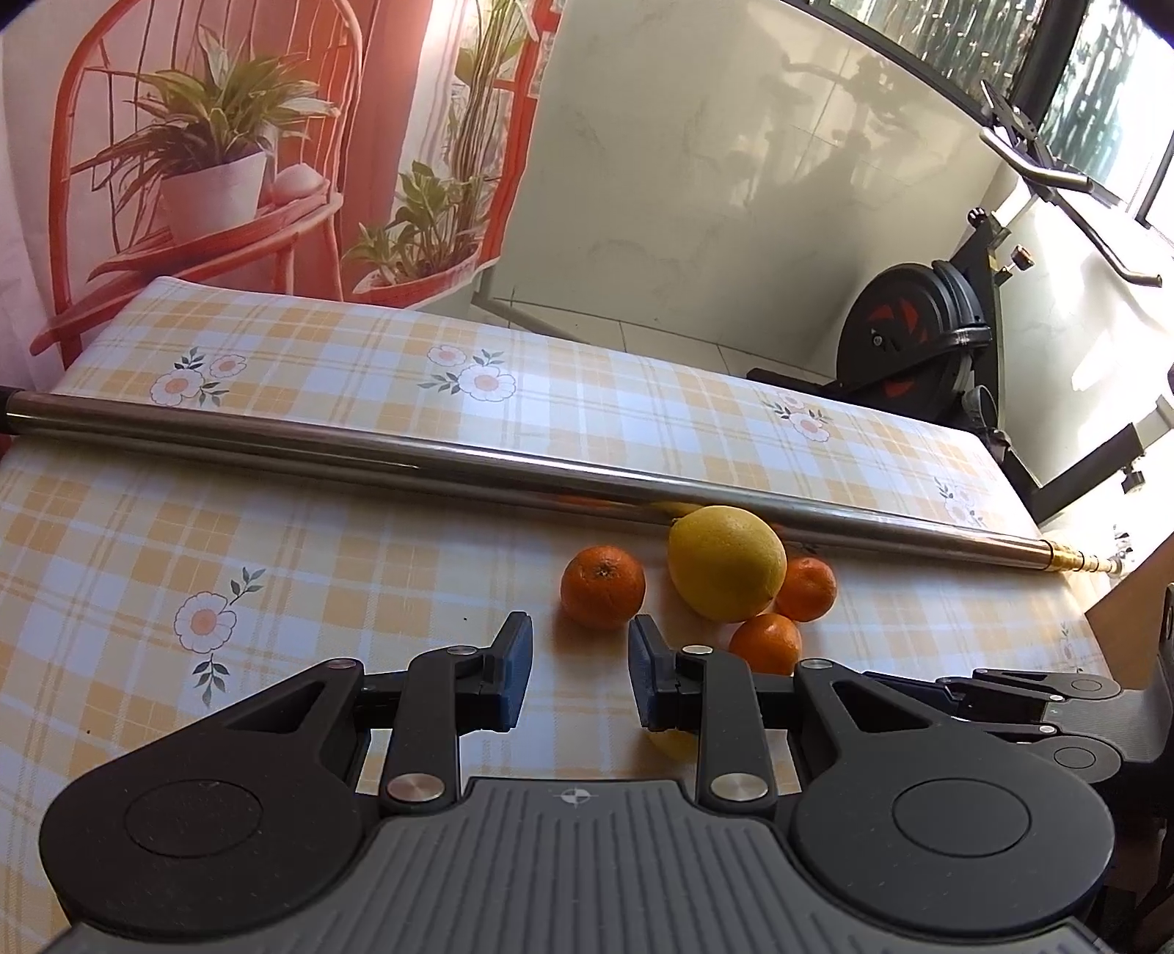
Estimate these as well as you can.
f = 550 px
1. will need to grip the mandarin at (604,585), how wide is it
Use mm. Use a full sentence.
A gripper closing on the mandarin at (604,585) needs an opening of about 39 mm.
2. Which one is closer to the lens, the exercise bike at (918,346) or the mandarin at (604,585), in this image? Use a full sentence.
Between the exercise bike at (918,346) and the mandarin at (604,585), the one that comes first in depth is the mandarin.
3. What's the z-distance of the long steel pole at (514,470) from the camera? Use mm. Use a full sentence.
In this image, the depth of the long steel pole at (514,470) is roughly 276 mm.
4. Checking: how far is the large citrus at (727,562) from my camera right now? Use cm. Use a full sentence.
The large citrus at (727,562) sits 24.6 cm from the camera.
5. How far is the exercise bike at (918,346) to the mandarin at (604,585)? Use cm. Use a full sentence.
The direct distance between the exercise bike at (918,346) and the mandarin at (604,585) works out to 115.7 cm.
